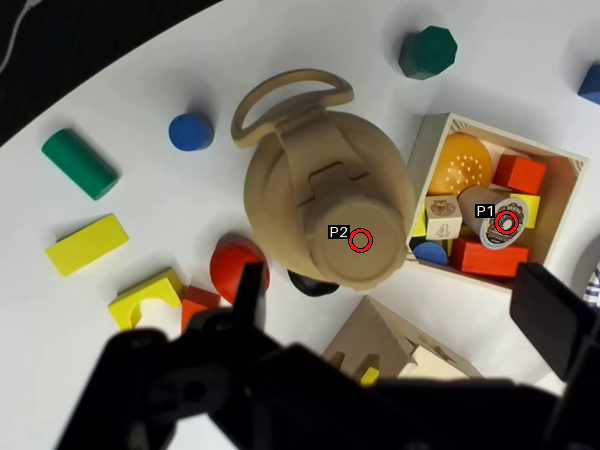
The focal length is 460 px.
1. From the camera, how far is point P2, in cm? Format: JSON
{"estimate_cm": 18.1}
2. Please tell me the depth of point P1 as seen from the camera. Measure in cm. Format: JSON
{"estimate_cm": 39.8}
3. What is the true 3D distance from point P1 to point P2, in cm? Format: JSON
{"estimate_cm": 26.7}
